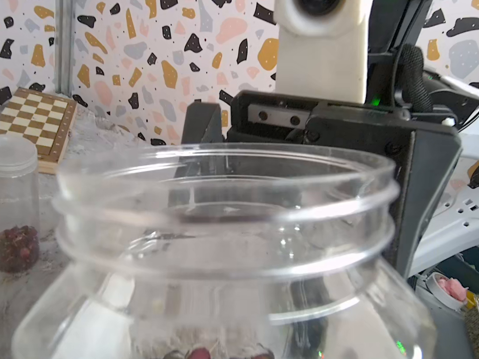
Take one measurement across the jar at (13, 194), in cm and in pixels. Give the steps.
Physical span ≈ 17.7 cm
Edges: (13, 135), (15, 272)
Span in pixels = √((15 − 13)² + (272 − 135)²) = 137 px
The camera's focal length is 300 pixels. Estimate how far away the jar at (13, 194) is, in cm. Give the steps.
Distance from the camera = focal length × physical span / span in pixels = 300 × 17.7 / 137 = 38.8 cm
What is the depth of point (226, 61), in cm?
66.3
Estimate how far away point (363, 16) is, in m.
0.123
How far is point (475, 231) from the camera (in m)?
0.371
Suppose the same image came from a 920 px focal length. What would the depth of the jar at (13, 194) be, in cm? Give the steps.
Distance from the camera = focal length × physical span / span in pixels = 920 × 17.7 / 137 = 118.9 cm
